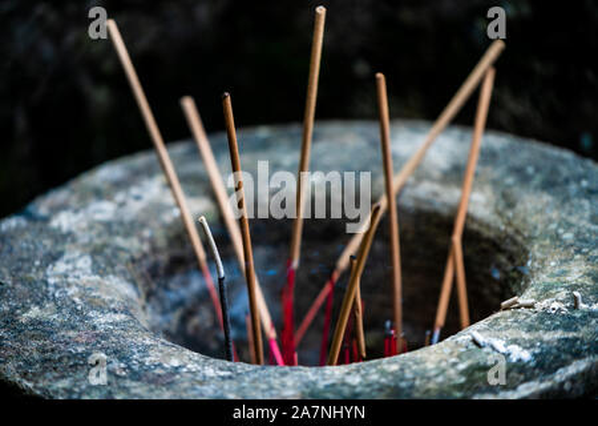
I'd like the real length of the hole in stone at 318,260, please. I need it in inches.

7 in

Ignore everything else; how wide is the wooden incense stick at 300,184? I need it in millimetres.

4 mm

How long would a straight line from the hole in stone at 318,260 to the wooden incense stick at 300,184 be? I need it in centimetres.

9 cm

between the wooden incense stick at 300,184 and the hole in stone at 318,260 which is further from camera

the hole in stone

